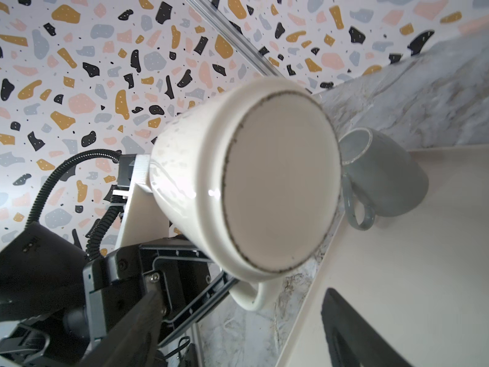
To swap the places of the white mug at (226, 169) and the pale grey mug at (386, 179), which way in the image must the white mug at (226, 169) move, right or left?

right

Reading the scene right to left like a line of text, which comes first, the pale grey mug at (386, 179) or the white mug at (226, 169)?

the pale grey mug

